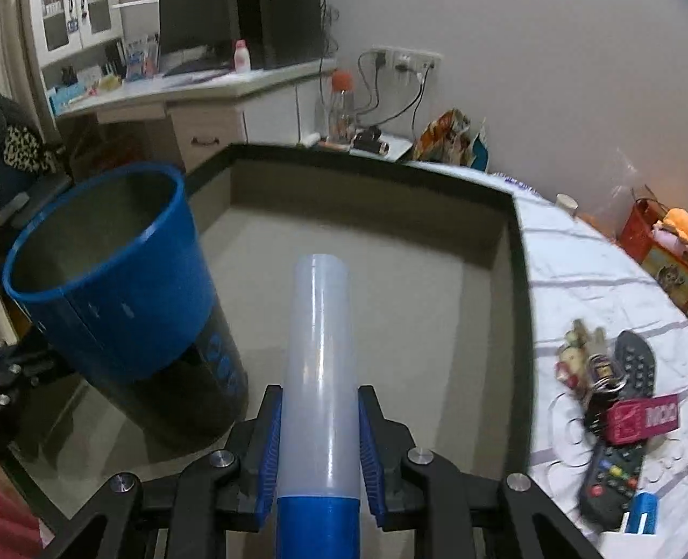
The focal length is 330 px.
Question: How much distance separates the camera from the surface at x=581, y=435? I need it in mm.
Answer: 144

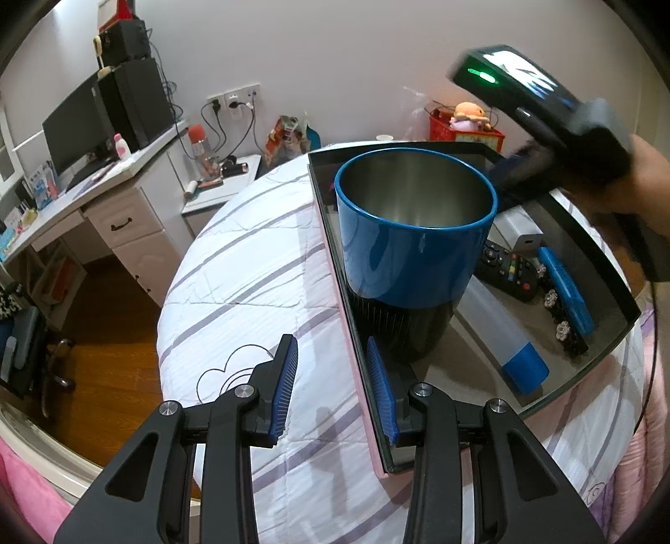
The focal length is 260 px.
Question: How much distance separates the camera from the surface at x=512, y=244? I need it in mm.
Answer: 204

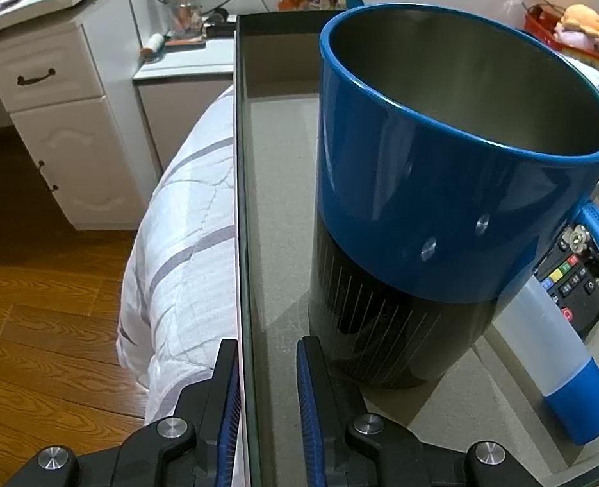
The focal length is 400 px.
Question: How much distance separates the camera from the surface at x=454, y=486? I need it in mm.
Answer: 63

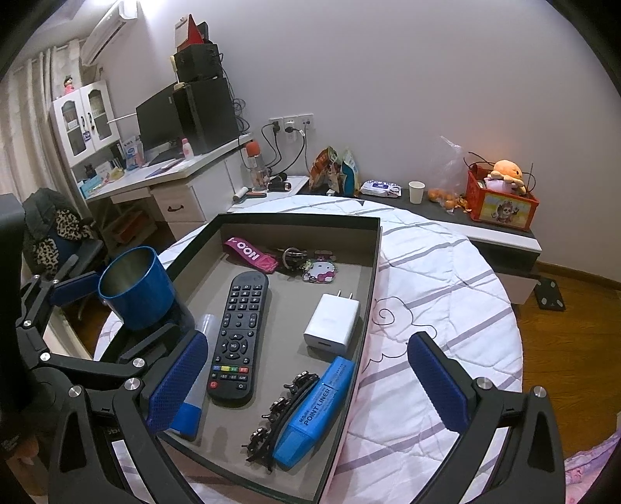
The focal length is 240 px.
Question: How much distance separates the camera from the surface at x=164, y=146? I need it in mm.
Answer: 1350

